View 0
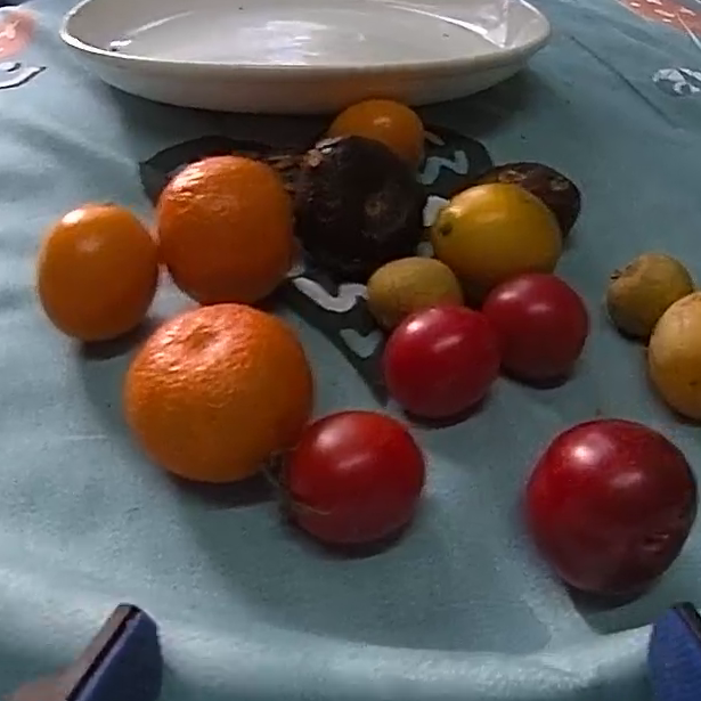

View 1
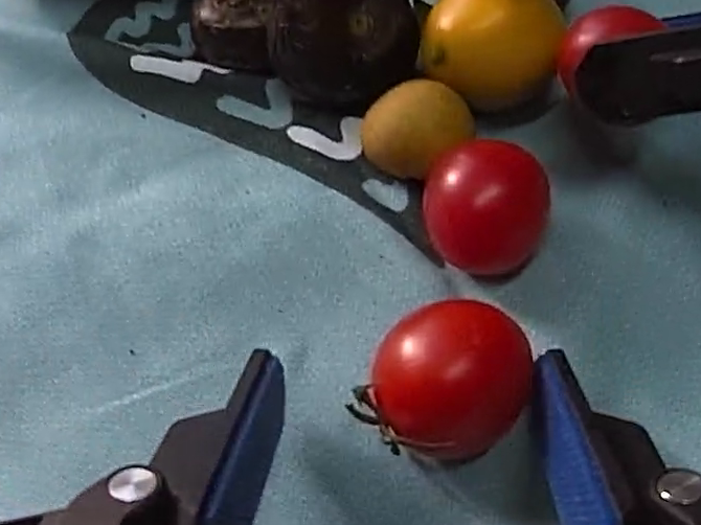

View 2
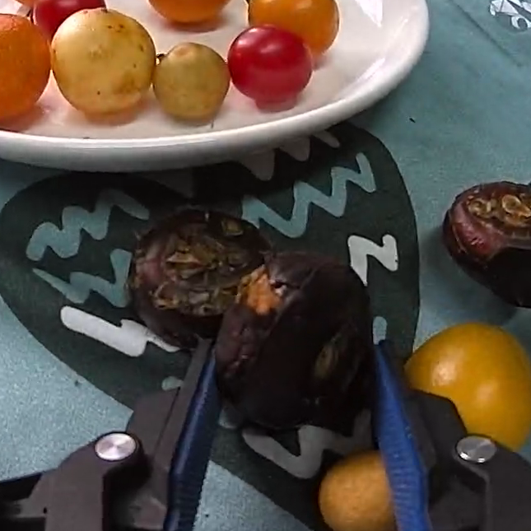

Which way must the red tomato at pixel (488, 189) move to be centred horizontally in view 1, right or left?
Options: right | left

left

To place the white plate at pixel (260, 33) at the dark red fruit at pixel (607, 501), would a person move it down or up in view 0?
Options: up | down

down

